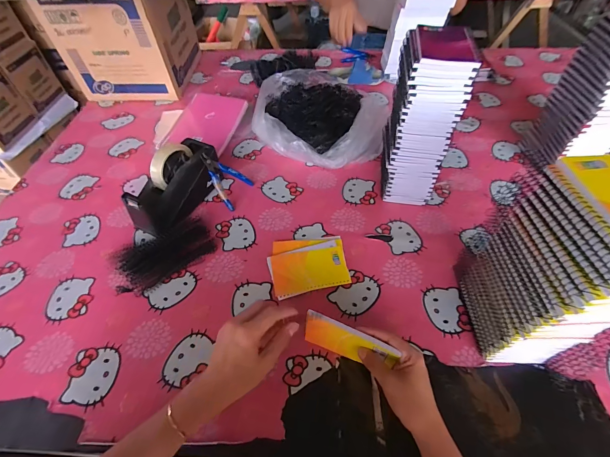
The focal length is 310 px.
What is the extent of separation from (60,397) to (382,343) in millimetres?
464

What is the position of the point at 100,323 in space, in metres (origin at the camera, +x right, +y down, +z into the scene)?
(-0.339, 0.158, 0.502)

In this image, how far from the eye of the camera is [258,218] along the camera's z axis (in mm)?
640

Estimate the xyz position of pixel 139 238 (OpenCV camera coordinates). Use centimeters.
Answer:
(-33.5, 2.1, 61.9)

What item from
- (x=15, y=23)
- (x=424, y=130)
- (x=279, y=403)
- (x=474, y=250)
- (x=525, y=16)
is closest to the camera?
(x=279, y=403)

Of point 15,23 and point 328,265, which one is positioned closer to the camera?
point 328,265

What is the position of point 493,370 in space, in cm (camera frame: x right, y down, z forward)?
(27.8, 21.0, 44.5)

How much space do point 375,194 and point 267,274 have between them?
302mm

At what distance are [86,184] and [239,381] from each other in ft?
2.128

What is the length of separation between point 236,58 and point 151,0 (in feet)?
1.237

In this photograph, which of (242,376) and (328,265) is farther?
(328,265)

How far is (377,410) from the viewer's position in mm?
413

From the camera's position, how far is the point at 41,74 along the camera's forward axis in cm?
193.2

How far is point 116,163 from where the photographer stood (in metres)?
0.774

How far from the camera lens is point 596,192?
300 mm

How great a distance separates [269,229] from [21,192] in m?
0.607

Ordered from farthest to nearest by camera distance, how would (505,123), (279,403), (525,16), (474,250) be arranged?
(525,16)
(505,123)
(474,250)
(279,403)

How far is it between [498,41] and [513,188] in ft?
8.397

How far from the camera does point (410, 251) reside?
0.580 meters

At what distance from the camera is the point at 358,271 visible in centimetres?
55.2

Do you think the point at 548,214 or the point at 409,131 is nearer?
the point at 548,214

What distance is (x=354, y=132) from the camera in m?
0.689

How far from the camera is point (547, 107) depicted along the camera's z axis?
2.303 ft
